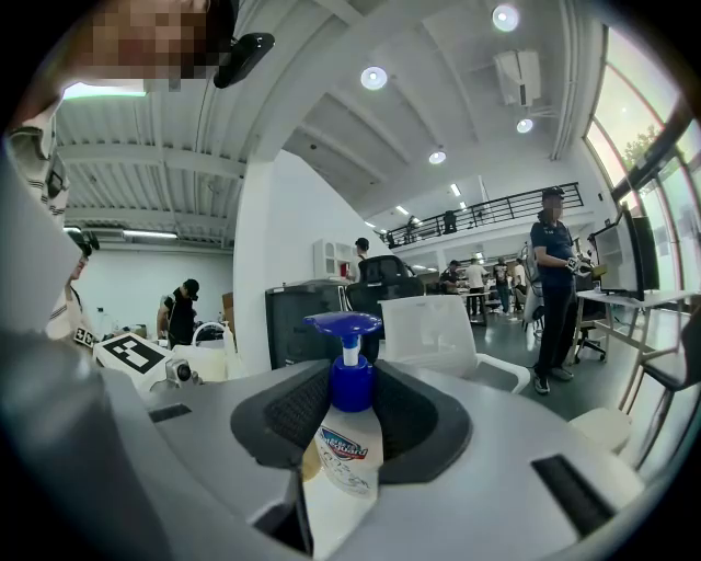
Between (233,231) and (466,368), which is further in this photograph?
(233,231)

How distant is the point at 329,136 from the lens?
422.6 cm

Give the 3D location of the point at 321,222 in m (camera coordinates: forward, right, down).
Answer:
(2.925, -0.547, -1.062)

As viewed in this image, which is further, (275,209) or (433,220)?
(433,220)

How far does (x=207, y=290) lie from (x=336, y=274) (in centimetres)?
326.3

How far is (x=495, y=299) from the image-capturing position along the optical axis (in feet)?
14.615

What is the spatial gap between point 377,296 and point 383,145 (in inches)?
236.84

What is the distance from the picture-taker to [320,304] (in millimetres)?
1169

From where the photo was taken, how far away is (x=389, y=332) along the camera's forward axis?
2.480 feet

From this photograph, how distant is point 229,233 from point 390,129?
534.1 cm

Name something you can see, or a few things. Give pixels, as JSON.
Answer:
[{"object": "dispenser", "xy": [342, 456]}, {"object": "blue pump", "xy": [344, 362]}]

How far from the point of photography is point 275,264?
2.187 m

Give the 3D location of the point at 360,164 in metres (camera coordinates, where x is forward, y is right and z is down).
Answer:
(5.241, 0.344, -4.161)

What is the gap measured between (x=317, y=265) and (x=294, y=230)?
0.676 metres

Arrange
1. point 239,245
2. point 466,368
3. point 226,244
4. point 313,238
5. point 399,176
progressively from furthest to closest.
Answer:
1. point 399,176
2. point 226,244
3. point 313,238
4. point 239,245
5. point 466,368

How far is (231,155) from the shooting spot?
141.1cm

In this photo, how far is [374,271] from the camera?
957 mm

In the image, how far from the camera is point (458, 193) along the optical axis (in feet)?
17.349
